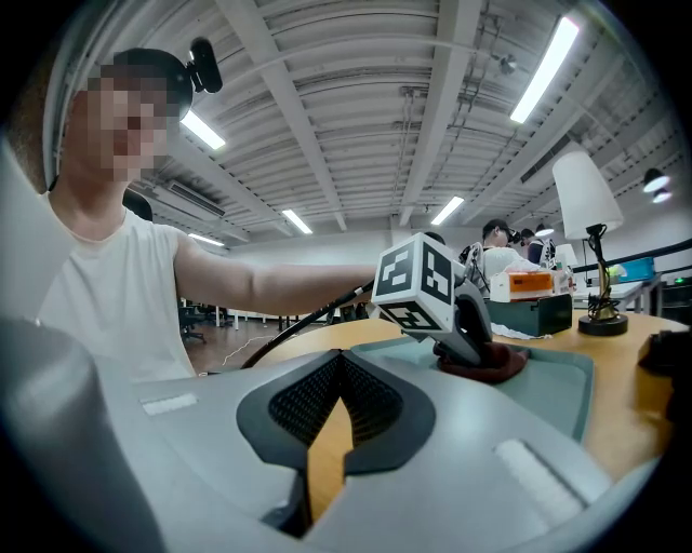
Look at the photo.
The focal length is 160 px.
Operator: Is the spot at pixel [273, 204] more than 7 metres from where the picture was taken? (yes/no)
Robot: No.
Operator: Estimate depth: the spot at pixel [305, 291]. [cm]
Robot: 26.2
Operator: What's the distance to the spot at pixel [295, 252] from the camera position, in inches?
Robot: 183.2
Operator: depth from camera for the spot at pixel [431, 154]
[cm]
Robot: 187.9
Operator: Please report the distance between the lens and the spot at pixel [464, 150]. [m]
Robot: 1.915
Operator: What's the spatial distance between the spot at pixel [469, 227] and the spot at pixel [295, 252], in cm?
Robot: 526.0
